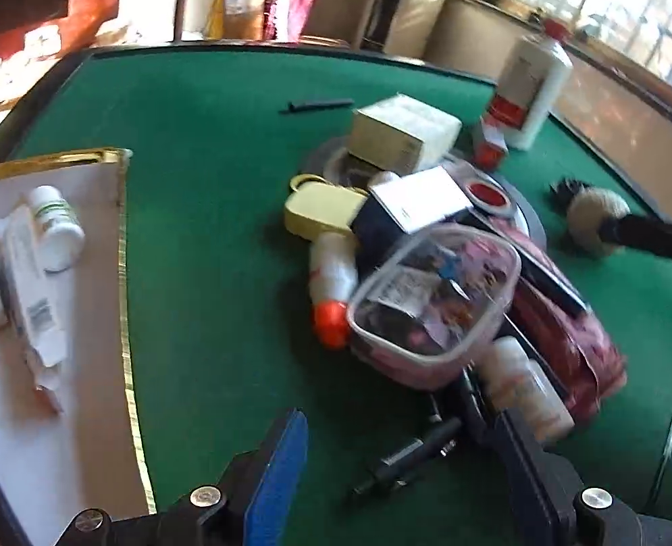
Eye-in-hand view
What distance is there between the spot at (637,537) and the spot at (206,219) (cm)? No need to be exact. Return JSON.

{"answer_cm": 29}

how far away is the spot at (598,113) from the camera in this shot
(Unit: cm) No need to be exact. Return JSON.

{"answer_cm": 122}

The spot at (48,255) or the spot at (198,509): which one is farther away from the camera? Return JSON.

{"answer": "spot at (48,255)"}

